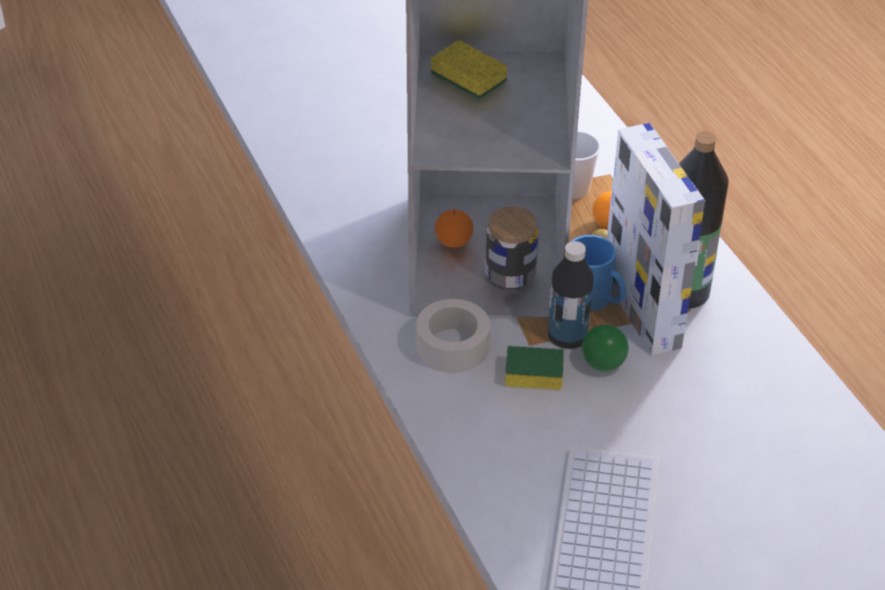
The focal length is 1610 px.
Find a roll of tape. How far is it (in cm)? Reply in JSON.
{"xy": [453, 351], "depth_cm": 243.1}
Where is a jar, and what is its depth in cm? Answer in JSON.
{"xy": [512, 247], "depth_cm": 252.4}
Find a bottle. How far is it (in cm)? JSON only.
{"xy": [571, 299], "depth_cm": 242.7}
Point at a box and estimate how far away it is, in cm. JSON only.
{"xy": [654, 236], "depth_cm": 237.1}
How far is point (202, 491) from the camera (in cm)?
306.6
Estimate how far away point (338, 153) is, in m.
2.85
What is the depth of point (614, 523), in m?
2.23
